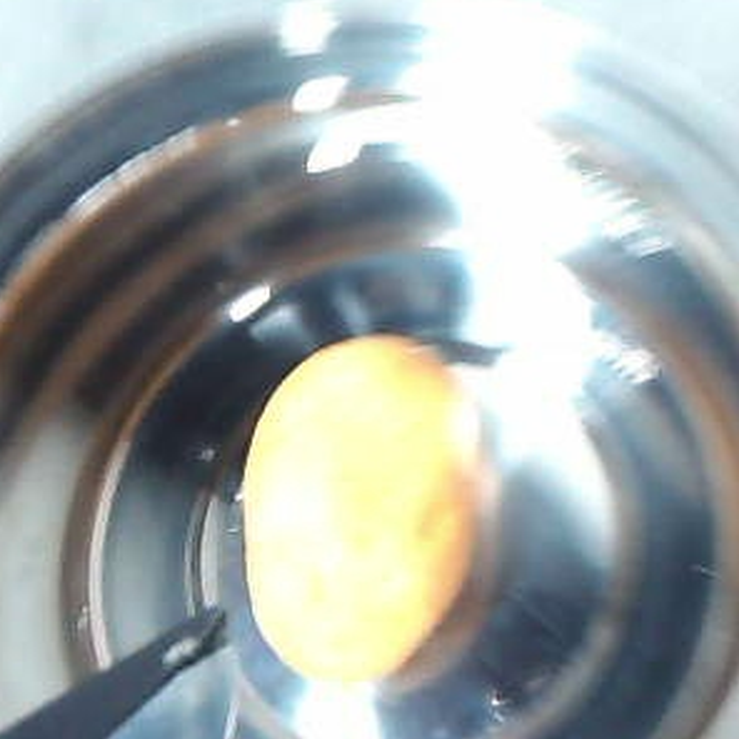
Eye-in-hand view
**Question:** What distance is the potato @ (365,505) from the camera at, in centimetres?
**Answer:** 26.6 centimetres

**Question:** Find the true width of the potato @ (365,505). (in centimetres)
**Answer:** 5.9 centimetres

